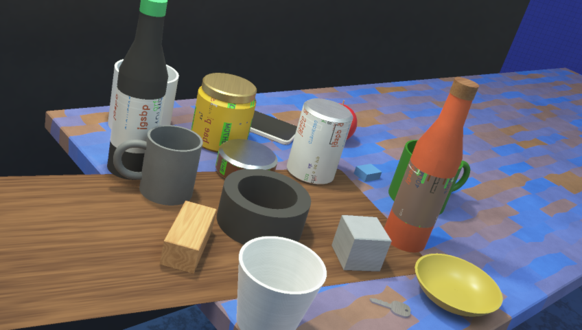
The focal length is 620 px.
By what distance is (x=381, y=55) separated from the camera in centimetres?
171.8

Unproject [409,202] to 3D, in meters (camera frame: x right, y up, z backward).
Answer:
(0.151, -0.048, -0.785)

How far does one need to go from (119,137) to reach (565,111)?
122.4 centimetres

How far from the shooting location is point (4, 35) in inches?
40.46

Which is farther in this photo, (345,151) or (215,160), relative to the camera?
(345,151)

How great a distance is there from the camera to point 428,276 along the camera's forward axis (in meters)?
0.760

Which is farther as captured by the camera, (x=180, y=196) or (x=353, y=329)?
(x=180, y=196)

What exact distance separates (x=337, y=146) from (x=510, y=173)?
1.378 ft

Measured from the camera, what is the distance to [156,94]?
0.754m

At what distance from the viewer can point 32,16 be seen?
3.419 feet

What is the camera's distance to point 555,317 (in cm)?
212.5

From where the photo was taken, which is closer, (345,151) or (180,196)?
(180,196)

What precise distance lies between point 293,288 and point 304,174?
0.282 m

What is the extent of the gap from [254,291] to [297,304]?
0.042 meters

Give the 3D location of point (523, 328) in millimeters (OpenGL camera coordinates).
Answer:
(764, -536, -2028)

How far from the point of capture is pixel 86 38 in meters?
1.125

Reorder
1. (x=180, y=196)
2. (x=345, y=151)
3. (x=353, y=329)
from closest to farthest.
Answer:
(x=353, y=329)
(x=180, y=196)
(x=345, y=151)

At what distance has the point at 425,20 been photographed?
1.772m

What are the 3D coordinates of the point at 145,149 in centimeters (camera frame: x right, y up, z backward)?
(-17.8, 1.9, -75.6)

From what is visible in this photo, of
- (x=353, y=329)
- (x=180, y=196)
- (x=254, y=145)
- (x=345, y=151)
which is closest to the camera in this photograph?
(x=353, y=329)

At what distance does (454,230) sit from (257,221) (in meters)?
0.326

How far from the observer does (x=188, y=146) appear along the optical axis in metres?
0.798

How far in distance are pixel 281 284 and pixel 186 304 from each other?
10.0cm
